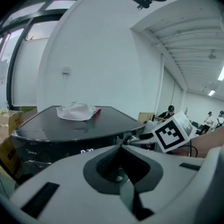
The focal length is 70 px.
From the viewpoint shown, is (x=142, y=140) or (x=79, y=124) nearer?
(x=142, y=140)

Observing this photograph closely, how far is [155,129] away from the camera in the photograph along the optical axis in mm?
133

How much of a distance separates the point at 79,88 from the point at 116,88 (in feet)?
1.67

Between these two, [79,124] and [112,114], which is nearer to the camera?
[79,124]

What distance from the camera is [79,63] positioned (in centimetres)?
68.4

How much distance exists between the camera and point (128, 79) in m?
1.01

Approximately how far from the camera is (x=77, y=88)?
0.76 m

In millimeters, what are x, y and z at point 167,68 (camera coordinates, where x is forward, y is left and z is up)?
(1598, -1929, 1592)

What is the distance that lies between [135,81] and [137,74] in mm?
147

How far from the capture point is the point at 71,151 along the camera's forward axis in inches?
6.48

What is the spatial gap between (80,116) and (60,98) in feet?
2.24

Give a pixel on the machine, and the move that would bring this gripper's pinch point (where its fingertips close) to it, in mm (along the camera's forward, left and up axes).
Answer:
[66, 127], offset (114, 192, -2)

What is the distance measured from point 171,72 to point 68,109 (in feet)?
10.87

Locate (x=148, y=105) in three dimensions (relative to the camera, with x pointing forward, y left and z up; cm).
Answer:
(141.6, -86.1, 15.4)

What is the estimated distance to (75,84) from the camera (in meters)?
0.74

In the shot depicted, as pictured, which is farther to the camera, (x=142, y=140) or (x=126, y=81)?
(x=126, y=81)

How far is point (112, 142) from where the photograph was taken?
8.67 inches

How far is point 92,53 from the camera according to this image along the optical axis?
2.279 feet
